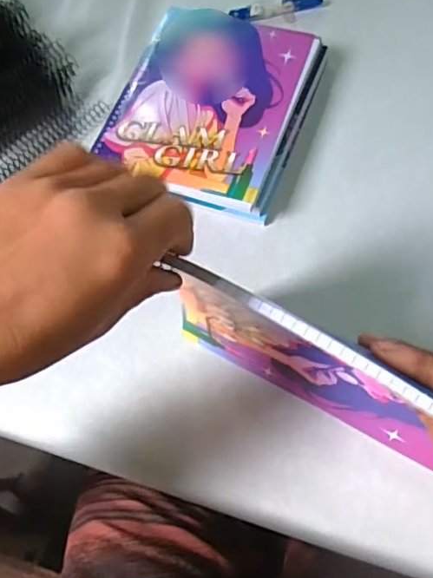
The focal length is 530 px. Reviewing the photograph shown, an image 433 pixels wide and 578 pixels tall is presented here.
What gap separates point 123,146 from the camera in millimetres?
441

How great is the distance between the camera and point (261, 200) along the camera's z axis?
43.0cm

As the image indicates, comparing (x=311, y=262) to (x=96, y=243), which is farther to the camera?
(x=311, y=262)

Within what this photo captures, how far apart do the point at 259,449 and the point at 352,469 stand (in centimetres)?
6.3

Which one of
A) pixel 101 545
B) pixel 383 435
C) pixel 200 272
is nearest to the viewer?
pixel 200 272

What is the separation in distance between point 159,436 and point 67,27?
0.437 meters

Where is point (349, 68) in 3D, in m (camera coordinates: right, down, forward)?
(0.130, -0.216, 0.514)

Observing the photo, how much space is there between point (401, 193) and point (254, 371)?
0.206 metres

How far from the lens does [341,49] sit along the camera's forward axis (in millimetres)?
522

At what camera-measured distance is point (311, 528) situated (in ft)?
1.121

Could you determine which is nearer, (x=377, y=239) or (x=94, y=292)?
(x=94, y=292)

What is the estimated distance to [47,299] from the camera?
7.67 inches

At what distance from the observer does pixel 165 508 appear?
1.675ft

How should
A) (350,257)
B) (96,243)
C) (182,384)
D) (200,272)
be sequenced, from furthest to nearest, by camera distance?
(350,257)
(182,384)
(200,272)
(96,243)

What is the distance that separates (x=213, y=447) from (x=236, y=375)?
53mm

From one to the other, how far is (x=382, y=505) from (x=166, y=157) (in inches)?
11.89

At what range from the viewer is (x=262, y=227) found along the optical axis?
43.8cm

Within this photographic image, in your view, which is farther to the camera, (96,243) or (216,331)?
(216,331)

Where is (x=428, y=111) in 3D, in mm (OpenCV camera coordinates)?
(199, -167, 492)

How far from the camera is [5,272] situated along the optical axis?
19.5cm

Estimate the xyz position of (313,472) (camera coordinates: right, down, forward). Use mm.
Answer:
(65, 122, 354)

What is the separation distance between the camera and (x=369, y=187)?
1.496 ft

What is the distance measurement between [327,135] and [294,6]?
167 millimetres
